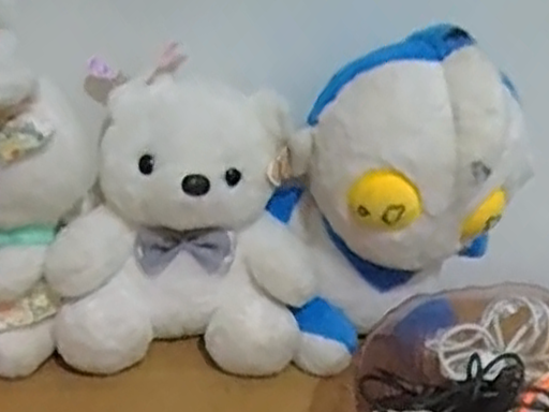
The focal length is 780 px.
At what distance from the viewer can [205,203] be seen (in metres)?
0.509

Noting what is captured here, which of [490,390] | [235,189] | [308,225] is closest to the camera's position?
[490,390]

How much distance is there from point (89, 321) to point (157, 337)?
67 mm

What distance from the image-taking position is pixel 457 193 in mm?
489

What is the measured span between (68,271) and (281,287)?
0.490ft

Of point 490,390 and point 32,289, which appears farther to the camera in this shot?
point 32,289

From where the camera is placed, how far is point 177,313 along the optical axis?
0.564 meters

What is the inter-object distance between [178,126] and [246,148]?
0.156ft

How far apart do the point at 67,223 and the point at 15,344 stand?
0.089m

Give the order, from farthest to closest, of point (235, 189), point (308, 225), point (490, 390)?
point (308, 225)
point (235, 189)
point (490, 390)

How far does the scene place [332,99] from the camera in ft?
1.696

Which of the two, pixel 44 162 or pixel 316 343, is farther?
pixel 316 343

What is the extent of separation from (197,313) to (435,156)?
20.5 centimetres

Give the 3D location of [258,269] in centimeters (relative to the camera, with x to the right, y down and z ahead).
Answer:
(-1.1, 4.5, 55.8)

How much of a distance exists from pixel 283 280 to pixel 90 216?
0.143 m

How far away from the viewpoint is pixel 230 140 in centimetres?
51.5

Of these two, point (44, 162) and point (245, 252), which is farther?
point (245, 252)

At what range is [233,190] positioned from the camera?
51.6 centimetres

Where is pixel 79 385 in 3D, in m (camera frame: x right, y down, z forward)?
(-0.136, 0.125, 0.544)

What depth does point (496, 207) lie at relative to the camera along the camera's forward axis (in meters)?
0.522

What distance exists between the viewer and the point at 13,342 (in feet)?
1.729

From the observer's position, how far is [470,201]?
50.1 cm

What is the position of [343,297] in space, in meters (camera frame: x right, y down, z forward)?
(0.050, 0.067, 0.575)
